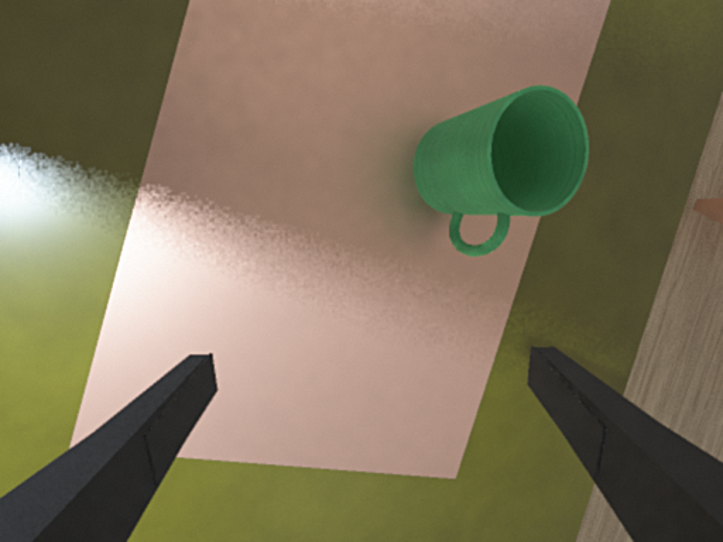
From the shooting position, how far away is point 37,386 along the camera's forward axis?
294mm

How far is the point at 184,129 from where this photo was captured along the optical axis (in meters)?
0.301

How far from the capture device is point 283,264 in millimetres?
341

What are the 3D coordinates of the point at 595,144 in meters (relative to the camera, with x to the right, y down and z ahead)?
(0.262, -0.141, 0.435)

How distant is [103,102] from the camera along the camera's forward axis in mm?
282

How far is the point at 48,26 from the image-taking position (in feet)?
0.870

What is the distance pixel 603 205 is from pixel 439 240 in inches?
8.60

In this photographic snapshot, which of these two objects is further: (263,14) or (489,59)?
(489,59)

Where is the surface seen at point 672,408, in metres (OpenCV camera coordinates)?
(1.364, 0.603, 1.703)

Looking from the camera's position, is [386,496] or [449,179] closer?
[449,179]

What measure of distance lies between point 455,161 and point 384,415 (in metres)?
0.257

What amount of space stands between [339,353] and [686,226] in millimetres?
1798

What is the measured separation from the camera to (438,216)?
15.11 inches

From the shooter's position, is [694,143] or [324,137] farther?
[694,143]

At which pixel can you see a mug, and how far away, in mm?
[521,161], 354 mm

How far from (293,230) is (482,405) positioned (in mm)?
288

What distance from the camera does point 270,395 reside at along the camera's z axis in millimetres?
355

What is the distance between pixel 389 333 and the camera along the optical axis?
1.264 feet
